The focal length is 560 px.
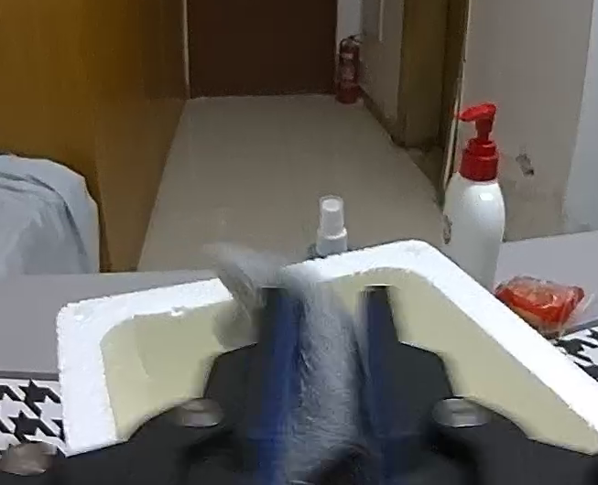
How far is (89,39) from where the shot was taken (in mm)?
1277

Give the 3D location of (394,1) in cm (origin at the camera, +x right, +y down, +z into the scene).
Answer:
(52.1, -131.2, 285.9)

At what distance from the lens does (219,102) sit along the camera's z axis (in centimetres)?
371.1

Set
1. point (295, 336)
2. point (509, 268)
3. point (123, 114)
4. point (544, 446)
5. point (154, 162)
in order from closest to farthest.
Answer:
point (544, 446), point (295, 336), point (509, 268), point (123, 114), point (154, 162)

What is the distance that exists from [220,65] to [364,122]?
3.669 ft

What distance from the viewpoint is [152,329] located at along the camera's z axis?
0.761 feet

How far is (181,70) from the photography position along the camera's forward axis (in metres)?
3.431

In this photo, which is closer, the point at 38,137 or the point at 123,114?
the point at 38,137

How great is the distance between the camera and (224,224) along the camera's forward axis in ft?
7.345

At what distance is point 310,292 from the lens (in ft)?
0.393

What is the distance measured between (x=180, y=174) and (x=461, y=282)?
2521mm

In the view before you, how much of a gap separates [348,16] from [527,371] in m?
3.817

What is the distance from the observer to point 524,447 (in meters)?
0.074

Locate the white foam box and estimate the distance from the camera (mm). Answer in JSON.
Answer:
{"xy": [103, 337], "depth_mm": 213}

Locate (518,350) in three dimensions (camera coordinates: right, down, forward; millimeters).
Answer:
(84, 44, 206)

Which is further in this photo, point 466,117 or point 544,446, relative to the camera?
point 466,117

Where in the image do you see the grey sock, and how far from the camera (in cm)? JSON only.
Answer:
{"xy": [322, 383], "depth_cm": 10.3}

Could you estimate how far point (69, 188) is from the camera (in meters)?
1.300

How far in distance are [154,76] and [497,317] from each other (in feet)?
7.822
